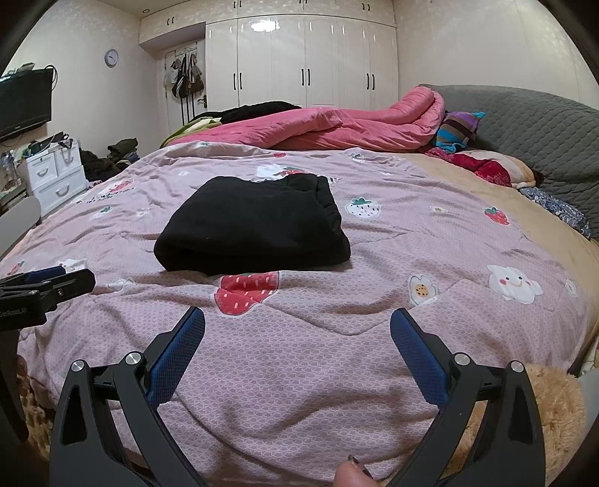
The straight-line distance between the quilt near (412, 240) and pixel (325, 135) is 90.1 centimetres.
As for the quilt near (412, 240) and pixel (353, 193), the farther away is pixel (353, 193).
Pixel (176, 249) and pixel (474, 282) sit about 29.7 centimetres from each other.
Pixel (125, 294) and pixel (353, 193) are 39.6 centimetres apart.
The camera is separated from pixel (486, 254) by 23.6 centimetres.
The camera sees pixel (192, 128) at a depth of 114.7 centimetres.
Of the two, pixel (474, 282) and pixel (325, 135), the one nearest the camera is pixel (474, 282).
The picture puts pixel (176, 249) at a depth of 20.5 centimetres.
